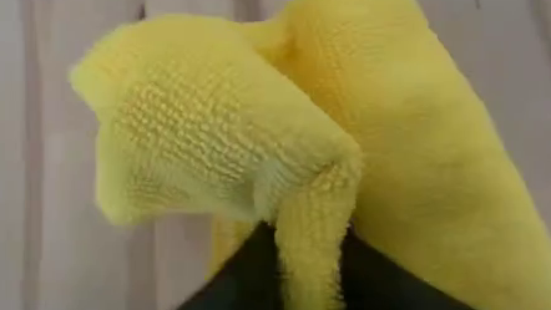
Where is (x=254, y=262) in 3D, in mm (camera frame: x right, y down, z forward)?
(-4, 20, 76)

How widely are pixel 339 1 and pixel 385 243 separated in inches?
2.58

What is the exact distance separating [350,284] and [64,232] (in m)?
0.11

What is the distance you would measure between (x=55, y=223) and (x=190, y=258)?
54 millimetres

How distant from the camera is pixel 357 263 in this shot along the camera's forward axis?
0.08m

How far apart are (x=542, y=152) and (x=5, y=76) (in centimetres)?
18.4

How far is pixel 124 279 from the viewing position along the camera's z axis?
0.416 feet

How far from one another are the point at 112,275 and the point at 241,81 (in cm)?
8.0

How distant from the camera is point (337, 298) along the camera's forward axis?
3.21 inches

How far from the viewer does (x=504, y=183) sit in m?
0.10

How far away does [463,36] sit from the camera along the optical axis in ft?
0.37

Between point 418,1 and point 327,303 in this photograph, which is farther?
point 418,1

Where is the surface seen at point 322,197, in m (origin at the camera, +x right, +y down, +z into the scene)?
(0.010, 0.009, 0.086)

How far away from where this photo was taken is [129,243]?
0.13m

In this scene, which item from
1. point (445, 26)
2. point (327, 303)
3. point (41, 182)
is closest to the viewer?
point (327, 303)

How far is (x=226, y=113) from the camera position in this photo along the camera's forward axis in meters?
0.09

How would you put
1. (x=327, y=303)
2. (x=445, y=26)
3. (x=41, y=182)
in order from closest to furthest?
(x=327, y=303) → (x=445, y=26) → (x=41, y=182)

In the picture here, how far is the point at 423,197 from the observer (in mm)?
101

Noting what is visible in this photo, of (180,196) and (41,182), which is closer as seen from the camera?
(180,196)

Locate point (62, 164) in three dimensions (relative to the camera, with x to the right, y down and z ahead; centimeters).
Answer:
(-7.6, 0.4, 14.2)

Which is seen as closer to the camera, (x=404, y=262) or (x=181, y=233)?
(x=404, y=262)

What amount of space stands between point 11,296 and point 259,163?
0.358ft

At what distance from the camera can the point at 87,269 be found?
0.13 m
